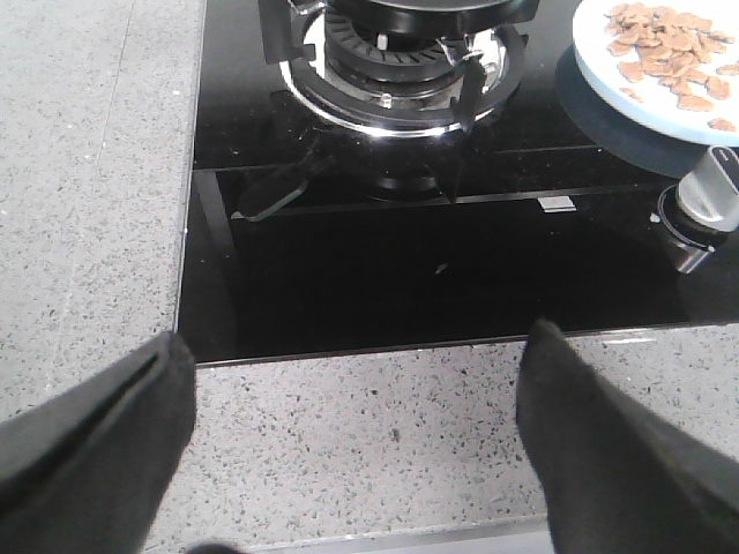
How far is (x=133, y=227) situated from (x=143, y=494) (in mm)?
274

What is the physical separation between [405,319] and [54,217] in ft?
0.714

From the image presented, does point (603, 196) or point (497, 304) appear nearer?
point (497, 304)

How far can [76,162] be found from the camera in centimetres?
36.6

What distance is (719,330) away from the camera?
1.006 ft

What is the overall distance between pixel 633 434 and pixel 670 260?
28.8 centimetres

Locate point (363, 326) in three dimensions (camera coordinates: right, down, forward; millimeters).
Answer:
(-4, 40, 300)

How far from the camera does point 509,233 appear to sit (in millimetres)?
339

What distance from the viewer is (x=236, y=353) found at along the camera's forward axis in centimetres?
28.9

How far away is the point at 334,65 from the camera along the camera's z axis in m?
0.397

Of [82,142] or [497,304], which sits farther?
[82,142]

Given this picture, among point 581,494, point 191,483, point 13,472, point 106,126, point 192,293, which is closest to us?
point 13,472

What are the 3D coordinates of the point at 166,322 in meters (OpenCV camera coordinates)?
(-0.108, 0.038, 0.302)

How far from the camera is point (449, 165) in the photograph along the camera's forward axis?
370 millimetres

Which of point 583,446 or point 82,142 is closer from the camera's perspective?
point 583,446

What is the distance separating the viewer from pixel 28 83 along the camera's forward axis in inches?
16.08

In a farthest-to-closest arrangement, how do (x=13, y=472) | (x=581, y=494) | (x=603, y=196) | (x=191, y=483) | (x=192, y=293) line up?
(x=603, y=196), (x=192, y=293), (x=191, y=483), (x=581, y=494), (x=13, y=472)

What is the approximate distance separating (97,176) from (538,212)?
0.909 feet

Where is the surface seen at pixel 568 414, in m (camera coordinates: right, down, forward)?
(0.033, 0.027, 0.094)

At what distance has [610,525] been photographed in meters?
0.081

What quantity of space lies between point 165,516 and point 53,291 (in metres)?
0.141

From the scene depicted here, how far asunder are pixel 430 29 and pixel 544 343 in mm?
258

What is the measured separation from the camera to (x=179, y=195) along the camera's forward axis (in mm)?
353
